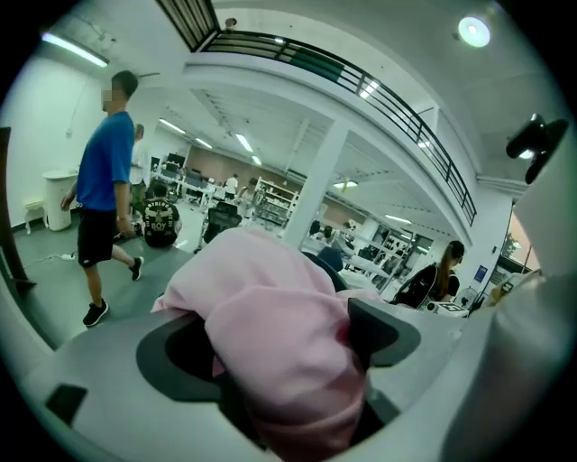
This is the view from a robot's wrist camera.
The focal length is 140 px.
[request] Distance of point (398, 192) from the lens? Use a full sentence.
[reply] From the lens, point (398, 192) is about 9.5 ft away.
[request] Measured from the camera, is point (323, 171) farther than point (284, 133)? Yes or no?
[reply] No
[request] Depth of point (337, 111) from the viewer? Use a full sentence.
[reply] The distance between the lens and point (337, 111) is 4.6 ft.
[request] Give me the depth of point (233, 224). Use a full sentence.
[reply] From the viewpoint of this photo, point (233, 224) is 7.3 ft away.
[request] Give me the range from the camera to point (329, 141). Use a full sentence.
[reply] The camera is separated from point (329, 141) by 5.0 ft.
